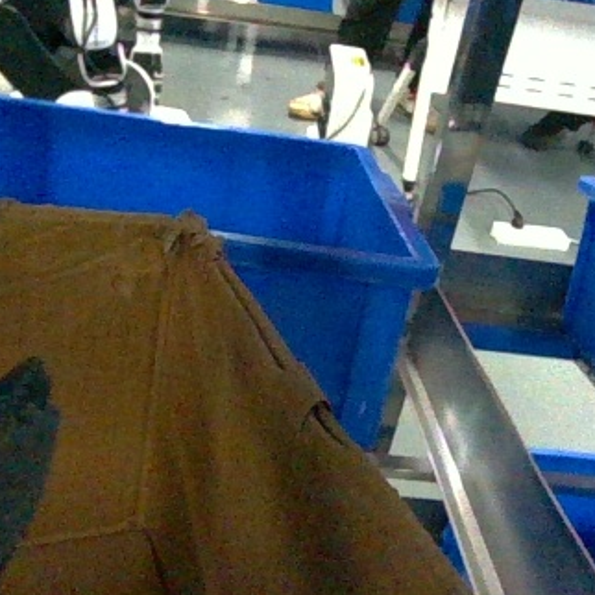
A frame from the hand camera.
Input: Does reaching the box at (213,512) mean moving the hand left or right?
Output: left
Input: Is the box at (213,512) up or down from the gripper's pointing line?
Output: down
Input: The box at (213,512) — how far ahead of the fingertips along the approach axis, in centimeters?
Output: 12.3
